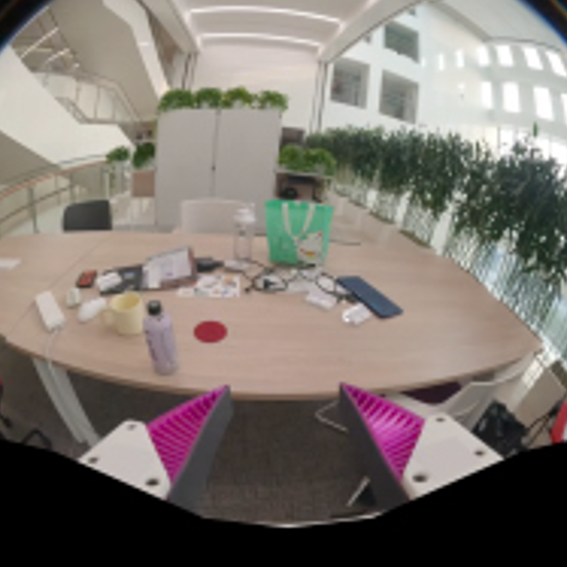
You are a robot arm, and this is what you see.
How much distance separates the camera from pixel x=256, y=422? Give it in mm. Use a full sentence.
Relative to the camera, pixel x=256, y=422 sits at a depth of 1474 mm.
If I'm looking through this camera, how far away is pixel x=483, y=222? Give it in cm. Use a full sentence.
The estimated depth of pixel x=483, y=222 from the camera is 209.7 cm.
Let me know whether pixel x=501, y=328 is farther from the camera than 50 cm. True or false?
true
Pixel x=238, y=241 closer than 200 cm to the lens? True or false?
true
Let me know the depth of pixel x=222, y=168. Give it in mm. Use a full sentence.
The range from the camera to pixel x=222, y=168 is 2935 mm.
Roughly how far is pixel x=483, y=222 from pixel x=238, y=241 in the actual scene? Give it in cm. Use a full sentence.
In the real scene, pixel x=483, y=222 and pixel x=238, y=241 are separated by 252.2 cm, point to point.
